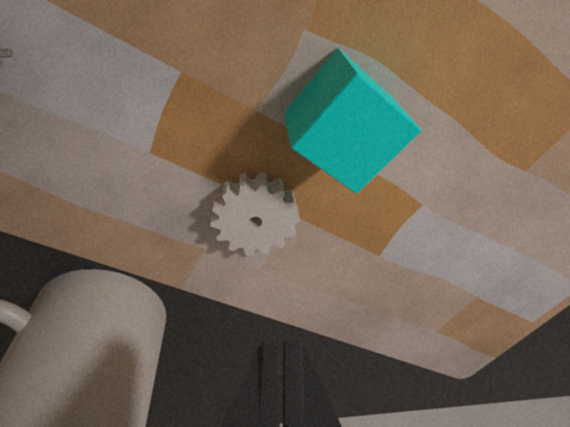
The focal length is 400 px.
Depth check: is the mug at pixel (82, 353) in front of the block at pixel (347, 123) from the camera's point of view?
No.

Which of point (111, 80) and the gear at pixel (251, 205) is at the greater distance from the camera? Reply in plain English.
Of point (111, 80) and the gear at pixel (251, 205), the camera is farther from the gear at pixel (251, 205).

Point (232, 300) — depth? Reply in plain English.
Point (232, 300) sits 23.9 cm from the camera.

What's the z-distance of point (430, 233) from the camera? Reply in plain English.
The image puts point (430, 233) at a depth of 22.1 cm.

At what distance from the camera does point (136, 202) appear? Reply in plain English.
The distance between the lens and point (136, 202) is 19.3 cm.

